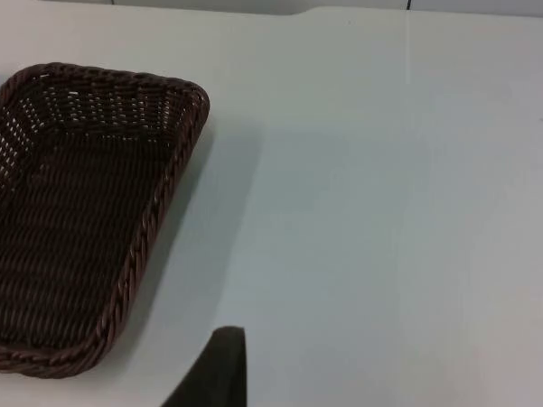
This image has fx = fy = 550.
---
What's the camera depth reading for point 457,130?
57.0 centimetres
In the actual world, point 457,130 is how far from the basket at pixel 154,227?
33.9 centimetres
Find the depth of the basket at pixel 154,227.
39.3 centimetres
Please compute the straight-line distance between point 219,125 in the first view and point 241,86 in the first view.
7.2 centimetres
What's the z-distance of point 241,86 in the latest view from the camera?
62.8 centimetres
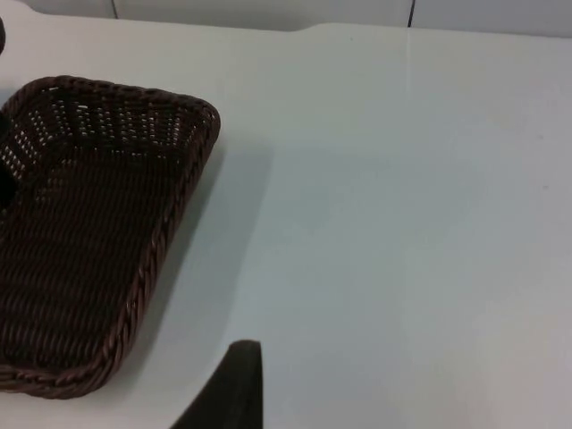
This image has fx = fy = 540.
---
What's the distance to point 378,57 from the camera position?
67.6 centimetres
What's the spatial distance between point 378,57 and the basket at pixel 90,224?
40.2 centimetres
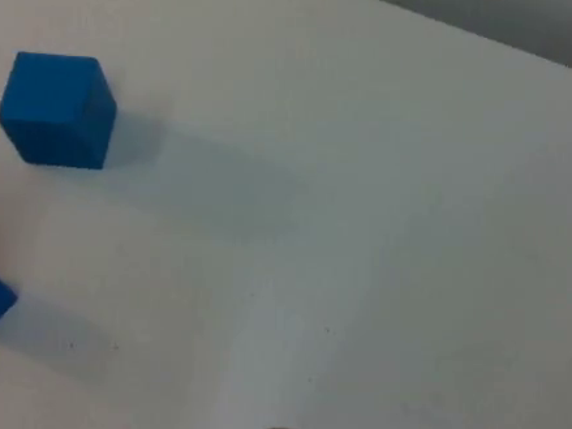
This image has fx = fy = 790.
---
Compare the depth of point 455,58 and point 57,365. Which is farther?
point 455,58
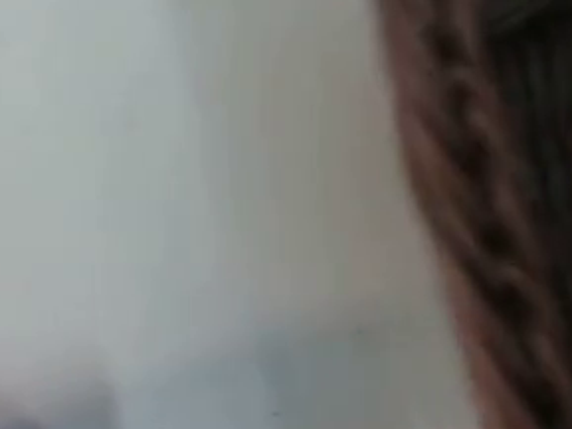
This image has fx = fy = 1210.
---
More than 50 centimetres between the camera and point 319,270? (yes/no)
no
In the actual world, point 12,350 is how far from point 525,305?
10.3 centimetres
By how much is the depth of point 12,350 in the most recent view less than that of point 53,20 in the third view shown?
35.6 centimetres
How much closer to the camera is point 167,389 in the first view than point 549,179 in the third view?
11.1 centimetres
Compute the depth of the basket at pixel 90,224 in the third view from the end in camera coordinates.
48.7 centimetres
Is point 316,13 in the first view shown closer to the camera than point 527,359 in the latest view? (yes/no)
no
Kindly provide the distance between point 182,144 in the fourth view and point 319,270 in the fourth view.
3.8 centimetres
